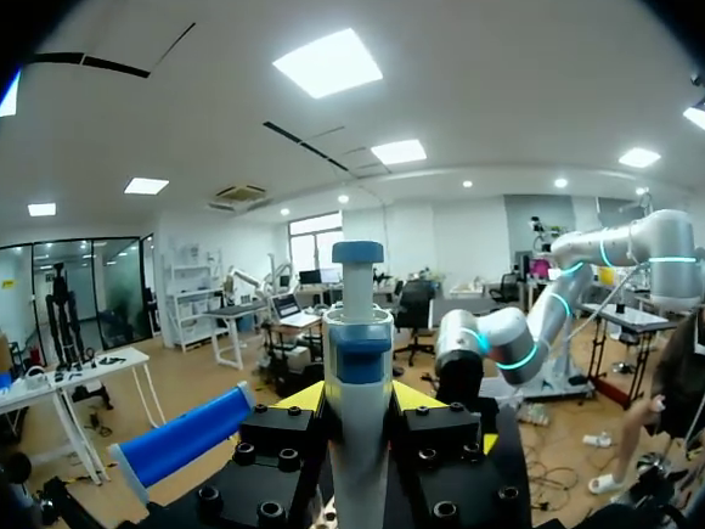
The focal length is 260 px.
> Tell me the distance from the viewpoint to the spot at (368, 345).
It's about 0.075 metres away.
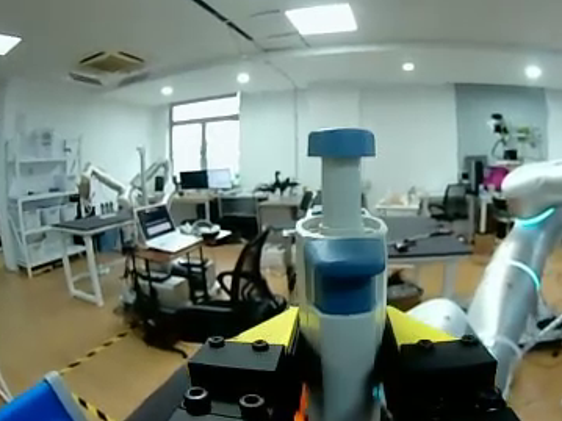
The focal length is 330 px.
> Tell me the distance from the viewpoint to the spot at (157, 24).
It's about 2.691 metres away.
